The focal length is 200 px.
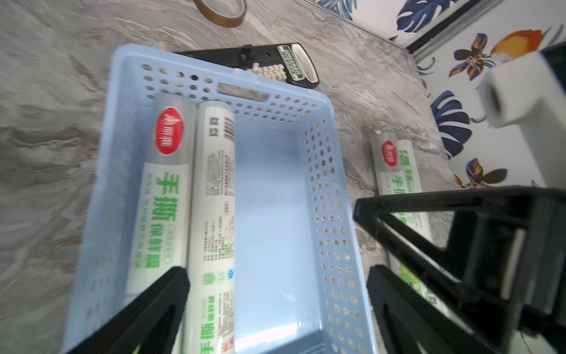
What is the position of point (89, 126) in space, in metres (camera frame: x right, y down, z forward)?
(-0.211, -0.044, 0.220)

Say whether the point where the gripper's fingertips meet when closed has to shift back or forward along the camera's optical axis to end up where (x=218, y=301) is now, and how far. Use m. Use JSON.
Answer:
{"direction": "forward", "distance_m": 0.100}

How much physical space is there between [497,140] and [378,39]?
1.472ft

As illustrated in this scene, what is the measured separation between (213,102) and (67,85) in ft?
0.52

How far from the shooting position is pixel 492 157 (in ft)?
1.91

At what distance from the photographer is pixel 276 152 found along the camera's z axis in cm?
31.9

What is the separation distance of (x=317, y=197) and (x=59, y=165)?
30.4cm

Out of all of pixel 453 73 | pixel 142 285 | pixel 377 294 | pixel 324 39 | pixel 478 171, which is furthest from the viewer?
pixel 453 73

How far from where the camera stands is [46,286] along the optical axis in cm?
17.3

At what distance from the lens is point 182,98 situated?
0.769 ft

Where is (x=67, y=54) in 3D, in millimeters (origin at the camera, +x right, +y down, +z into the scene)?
(-247, -124, 230)

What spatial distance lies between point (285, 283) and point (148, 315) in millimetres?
226

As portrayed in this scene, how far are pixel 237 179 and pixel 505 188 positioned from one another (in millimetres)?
248

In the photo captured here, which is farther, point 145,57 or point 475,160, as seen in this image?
point 475,160

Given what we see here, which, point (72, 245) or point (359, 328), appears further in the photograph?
point (359, 328)

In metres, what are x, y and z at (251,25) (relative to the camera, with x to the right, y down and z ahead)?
(-0.054, -0.257, 0.380)

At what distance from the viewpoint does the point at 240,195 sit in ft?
0.90

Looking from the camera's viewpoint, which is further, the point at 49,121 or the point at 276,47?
the point at 276,47

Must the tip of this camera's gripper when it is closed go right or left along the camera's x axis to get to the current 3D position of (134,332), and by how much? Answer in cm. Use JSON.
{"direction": "left", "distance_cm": 4.6}

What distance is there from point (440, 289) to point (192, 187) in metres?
0.22

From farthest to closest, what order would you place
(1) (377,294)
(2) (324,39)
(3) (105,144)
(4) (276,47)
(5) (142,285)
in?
(2) (324,39) → (4) (276,47) → (5) (142,285) → (3) (105,144) → (1) (377,294)

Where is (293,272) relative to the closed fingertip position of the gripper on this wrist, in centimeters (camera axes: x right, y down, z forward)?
(1.9, 8.6, 18.1)

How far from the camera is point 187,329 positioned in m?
0.18

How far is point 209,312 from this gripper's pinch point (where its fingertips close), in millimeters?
139

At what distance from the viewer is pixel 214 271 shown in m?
0.20

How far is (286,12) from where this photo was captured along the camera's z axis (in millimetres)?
444

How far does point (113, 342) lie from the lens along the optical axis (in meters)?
0.06
